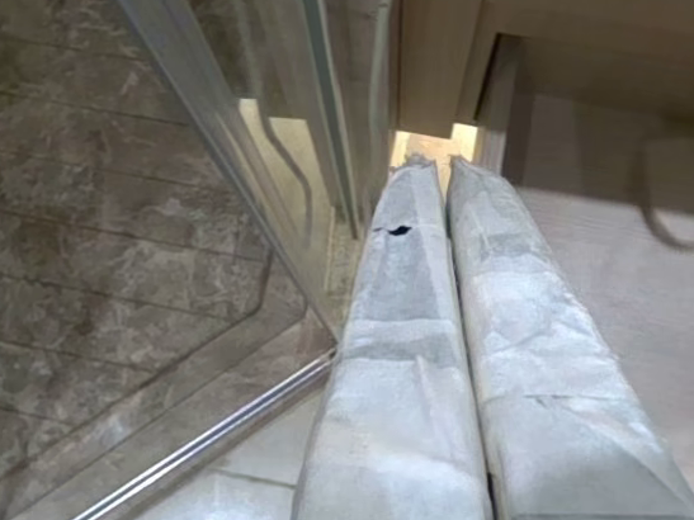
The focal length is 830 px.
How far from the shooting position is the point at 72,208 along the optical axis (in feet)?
3.365

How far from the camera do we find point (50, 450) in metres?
0.965

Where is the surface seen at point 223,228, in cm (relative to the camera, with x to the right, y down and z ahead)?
(-15.3, -3.9, 101.5)

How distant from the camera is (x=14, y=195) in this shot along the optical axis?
1.031m

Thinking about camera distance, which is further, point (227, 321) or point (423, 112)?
point (227, 321)

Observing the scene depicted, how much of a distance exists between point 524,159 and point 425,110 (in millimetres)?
105

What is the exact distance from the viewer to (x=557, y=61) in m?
0.689

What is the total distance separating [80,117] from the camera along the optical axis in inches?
41.36

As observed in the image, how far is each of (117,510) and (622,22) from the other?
2.431 feet

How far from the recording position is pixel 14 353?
0.988 metres

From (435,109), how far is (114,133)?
1.537 feet

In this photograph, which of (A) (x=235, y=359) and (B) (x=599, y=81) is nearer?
(B) (x=599, y=81)

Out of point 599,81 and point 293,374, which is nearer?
point 599,81

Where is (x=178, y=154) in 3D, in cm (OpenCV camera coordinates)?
(-21.4, -13.4, 103.6)

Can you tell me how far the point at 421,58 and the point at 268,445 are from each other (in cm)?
52.0

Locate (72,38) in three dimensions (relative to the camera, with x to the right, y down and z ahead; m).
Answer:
(-0.361, -0.291, 1.073)

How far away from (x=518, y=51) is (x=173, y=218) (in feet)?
1.684

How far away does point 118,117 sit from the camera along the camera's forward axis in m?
1.049

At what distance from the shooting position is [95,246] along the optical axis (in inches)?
39.95

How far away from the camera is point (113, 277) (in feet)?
3.300

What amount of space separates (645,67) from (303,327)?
1.614ft
